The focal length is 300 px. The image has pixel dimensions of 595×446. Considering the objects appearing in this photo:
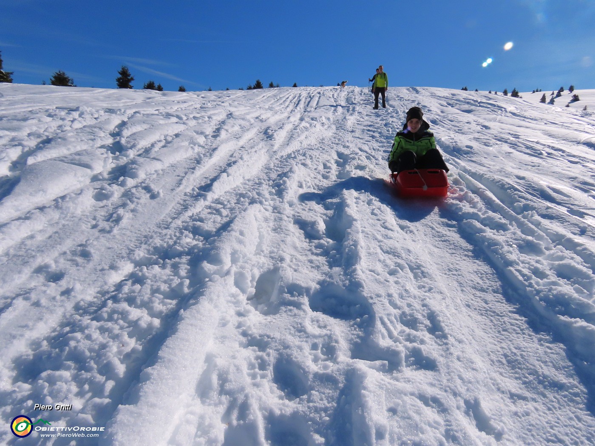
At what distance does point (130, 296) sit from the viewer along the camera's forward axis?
1922 mm

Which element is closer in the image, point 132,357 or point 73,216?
point 132,357

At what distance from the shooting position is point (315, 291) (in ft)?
6.82

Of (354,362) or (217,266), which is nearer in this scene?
(354,362)

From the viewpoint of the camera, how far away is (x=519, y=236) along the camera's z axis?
259 centimetres

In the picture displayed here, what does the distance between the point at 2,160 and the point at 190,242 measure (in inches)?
96.7

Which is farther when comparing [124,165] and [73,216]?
[124,165]

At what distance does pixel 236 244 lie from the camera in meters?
2.41

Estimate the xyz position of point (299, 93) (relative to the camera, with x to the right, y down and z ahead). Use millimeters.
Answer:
(84, -5677, 13344)

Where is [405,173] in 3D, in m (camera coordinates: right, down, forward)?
(1.21, -0.56, 3.41)

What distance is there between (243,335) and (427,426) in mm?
1006

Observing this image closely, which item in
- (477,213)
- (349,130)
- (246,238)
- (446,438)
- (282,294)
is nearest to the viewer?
(446,438)

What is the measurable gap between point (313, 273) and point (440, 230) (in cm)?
141

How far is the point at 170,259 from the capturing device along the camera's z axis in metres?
2.29

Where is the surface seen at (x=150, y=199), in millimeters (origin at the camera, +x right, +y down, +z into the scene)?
(-1487, -243, 3072)

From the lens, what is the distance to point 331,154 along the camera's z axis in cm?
487

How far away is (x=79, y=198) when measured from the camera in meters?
2.87

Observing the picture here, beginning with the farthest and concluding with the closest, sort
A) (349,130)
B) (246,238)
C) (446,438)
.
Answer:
(349,130), (246,238), (446,438)

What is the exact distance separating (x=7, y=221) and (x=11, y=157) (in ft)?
4.30

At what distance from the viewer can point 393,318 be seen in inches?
72.9

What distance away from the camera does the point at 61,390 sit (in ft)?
4.65

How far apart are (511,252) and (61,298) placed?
10.5 feet

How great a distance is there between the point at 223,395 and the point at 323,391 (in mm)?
479
